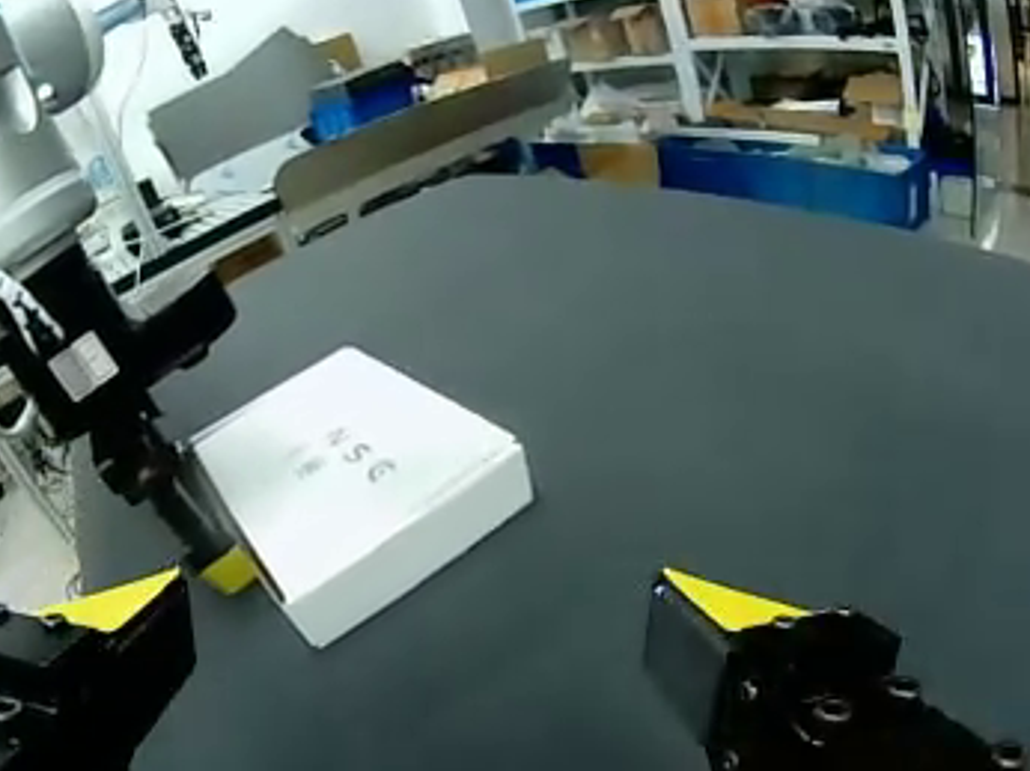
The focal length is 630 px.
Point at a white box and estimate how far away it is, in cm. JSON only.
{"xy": [355, 483], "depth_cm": 31.9}
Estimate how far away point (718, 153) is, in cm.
230.1
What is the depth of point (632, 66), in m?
3.129
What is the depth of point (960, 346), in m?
0.291
